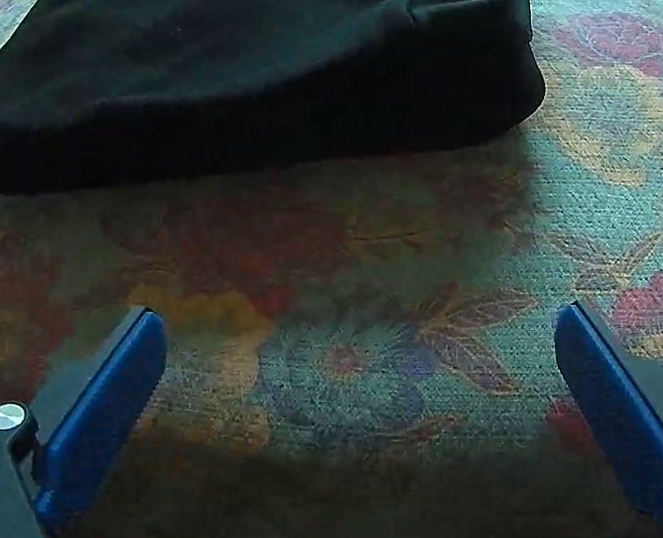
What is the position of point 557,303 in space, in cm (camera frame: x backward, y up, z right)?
(-16.8, -1.4, 7.8)

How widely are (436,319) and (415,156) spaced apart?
74mm

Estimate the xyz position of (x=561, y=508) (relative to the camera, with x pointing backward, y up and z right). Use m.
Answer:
(-0.138, -0.078, 0.069)

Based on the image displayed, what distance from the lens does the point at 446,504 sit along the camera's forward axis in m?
0.148

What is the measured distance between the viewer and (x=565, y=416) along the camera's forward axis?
149 millimetres

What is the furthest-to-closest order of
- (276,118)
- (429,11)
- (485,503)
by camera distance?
(276,118)
(429,11)
(485,503)

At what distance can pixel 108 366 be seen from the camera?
0.097 meters

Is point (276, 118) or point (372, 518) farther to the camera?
point (276, 118)

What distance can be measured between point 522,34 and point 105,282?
20.4 cm

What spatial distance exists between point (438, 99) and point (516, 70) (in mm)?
34

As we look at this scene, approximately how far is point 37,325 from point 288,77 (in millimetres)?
158

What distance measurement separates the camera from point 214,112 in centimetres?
20.3

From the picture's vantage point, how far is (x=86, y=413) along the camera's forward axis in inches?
3.35

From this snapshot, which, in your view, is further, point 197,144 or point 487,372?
point 197,144

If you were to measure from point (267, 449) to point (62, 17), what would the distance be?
279mm

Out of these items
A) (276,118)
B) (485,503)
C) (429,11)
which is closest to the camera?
(485,503)

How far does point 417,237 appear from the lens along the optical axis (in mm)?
193

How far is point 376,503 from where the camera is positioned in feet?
0.503

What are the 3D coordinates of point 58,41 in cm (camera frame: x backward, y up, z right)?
(-25.6, 12.7, -16.7)

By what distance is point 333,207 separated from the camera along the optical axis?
0.207 meters

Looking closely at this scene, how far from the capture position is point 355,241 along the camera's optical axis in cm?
19.8

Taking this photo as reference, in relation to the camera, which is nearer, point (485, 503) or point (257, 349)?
point (485, 503)

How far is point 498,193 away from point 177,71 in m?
0.152
